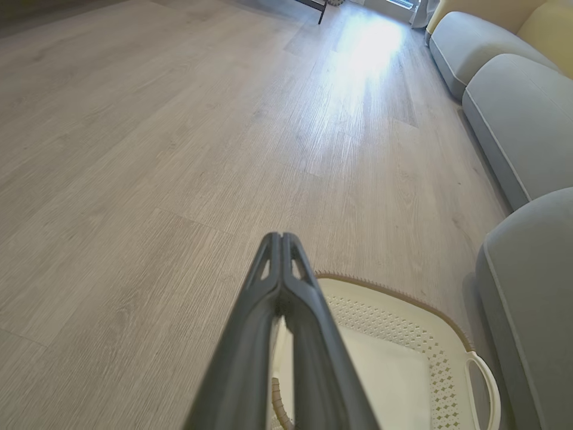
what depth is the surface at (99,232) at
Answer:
about 565 mm
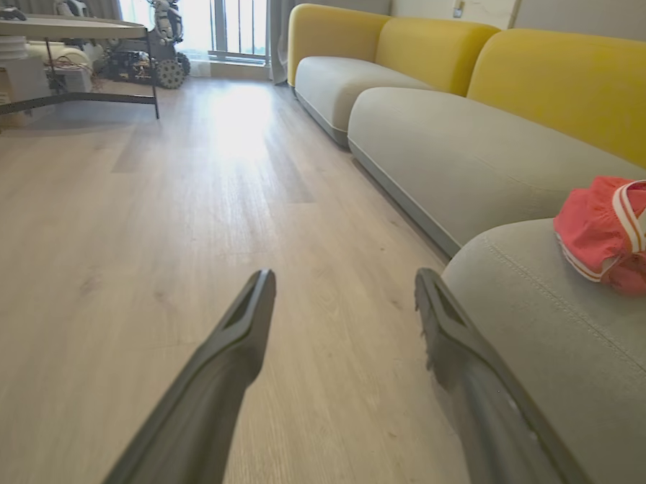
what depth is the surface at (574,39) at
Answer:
about 1159 mm
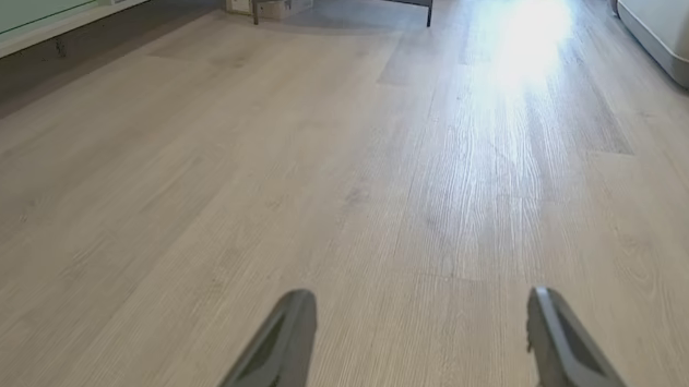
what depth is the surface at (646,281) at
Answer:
about 844 mm
